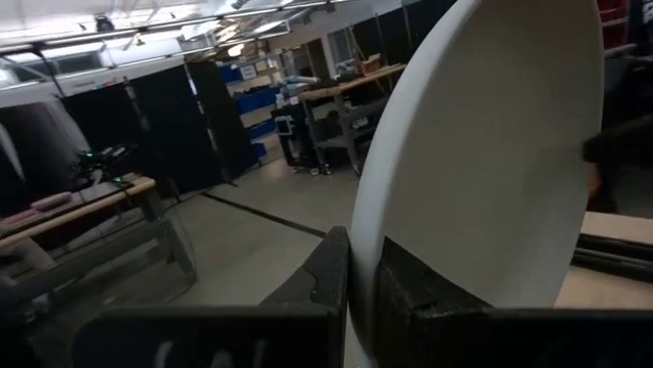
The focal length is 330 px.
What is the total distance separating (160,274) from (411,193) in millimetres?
3106

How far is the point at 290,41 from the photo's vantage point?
5.972 meters

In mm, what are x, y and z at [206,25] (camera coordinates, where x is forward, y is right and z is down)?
(5729, -2132, -2837)

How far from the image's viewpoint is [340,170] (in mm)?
4350

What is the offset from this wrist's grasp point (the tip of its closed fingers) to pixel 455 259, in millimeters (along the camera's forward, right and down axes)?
(56, 54, 17)

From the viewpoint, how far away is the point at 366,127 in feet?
13.089

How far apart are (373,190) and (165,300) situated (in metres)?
2.728

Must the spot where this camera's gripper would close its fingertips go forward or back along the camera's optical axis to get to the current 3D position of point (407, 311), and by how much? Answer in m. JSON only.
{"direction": "back", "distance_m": 0.047}

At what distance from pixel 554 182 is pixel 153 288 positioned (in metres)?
2.945

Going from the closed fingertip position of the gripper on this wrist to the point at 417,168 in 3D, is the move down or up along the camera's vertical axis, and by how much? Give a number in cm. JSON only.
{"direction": "up", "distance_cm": 2.7}

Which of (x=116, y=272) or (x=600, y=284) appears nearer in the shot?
(x=600, y=284)

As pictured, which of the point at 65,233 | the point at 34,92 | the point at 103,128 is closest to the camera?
the point at 65,233

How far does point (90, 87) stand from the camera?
4571 mm

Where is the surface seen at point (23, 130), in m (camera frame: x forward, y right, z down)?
(2.595, -2.420, -0.455)

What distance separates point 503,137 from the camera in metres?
0.176

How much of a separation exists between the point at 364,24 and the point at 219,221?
147.69 inches

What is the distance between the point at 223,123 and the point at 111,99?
4.948 feet

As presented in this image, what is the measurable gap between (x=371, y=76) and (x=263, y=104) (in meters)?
2.275

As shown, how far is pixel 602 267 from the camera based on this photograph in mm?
514

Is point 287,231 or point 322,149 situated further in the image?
point 322,149

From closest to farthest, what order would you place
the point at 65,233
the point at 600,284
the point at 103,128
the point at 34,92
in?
the point at 600,284, the point at 65,233, the point at 34,92, the point at 103,128

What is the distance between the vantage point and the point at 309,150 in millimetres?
4401

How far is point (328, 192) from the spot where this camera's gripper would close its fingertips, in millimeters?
3583

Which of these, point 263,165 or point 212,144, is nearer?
point 212,144

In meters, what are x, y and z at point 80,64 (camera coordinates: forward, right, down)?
(4.750, -3.617, -1.783)

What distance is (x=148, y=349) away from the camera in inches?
1.38

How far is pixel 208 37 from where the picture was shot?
5789mm
